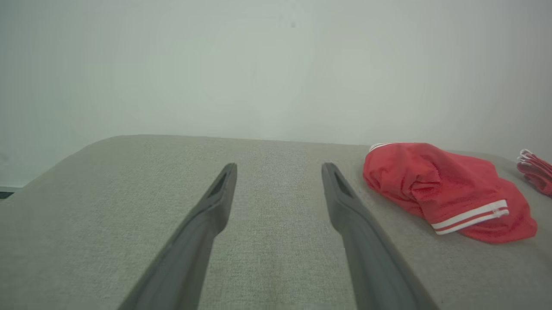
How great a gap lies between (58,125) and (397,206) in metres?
0.87

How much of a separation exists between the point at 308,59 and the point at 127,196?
0.52m

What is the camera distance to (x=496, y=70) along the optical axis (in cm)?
58.9

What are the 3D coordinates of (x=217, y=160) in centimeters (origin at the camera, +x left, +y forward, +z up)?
(9.7, 36.5, 0.4)

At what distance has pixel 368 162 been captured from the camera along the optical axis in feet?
1.07

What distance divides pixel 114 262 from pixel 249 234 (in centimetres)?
13.0

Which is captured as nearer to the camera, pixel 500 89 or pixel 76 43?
pixel 76 43

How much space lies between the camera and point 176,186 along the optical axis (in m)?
0.29

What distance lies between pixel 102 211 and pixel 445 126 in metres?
0.89

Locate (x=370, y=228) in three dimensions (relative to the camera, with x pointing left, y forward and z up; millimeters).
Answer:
(-33, 70, -22)

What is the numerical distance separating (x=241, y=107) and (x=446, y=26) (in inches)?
23.63

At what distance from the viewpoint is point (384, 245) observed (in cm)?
6.4

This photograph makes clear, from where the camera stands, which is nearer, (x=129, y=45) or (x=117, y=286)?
(x=117, y=286)

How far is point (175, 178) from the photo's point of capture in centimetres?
30.7

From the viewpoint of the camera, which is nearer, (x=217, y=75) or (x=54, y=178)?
(x=54, y=178)

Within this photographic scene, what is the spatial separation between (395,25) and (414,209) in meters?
0.51

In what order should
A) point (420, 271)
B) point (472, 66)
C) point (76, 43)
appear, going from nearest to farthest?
point (420, 271)
point (76, 43)
point (472, 66)

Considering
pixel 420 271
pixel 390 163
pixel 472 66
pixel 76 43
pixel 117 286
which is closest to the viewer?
pixel 117 286

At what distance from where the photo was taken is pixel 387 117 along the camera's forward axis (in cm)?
64.0

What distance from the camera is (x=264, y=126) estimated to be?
2.067 feet

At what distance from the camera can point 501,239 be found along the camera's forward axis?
0.784 ft

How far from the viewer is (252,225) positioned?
0.24m

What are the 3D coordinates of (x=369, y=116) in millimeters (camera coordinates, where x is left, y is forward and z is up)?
(-293, 635, 144)
